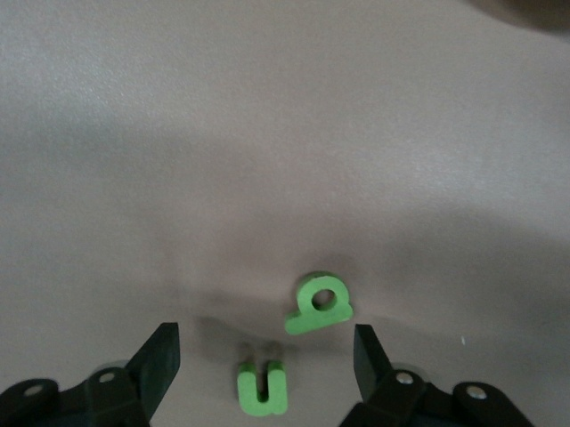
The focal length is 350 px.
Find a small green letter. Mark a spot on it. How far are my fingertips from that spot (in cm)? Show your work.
Where the fingertips would meet: at (266, 347), depth ≈ 16.4 cm
Small green letter: at (312, 318), depth ≈ 15.9 cm
Ahead = object depth - fingertip depth = 15.9 - 16.4 = -0.5 cm
Right of the fingertips ≈ 2.2 cm
Down from the fingertips ≈ -1.6 cm
Total distance = √(ahead² + right² + down²) = √((-0.5)² + 2.2² + (-1.6)²) = 2.8 cm
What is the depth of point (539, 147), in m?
0.161
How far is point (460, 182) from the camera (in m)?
0.161
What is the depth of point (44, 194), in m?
0.152
